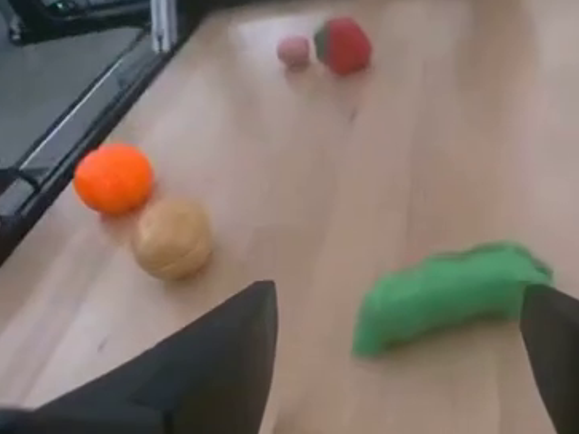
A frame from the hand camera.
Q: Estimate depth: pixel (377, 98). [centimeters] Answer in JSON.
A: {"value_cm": 41.1}
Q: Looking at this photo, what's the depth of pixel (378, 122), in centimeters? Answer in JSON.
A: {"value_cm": 38.4}
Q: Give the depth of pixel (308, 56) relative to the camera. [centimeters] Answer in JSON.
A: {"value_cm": 48.7}
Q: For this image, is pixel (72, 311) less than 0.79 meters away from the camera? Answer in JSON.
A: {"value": true}
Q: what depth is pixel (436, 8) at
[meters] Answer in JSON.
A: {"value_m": 0.511}
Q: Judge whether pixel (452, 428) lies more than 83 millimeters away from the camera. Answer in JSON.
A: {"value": true}
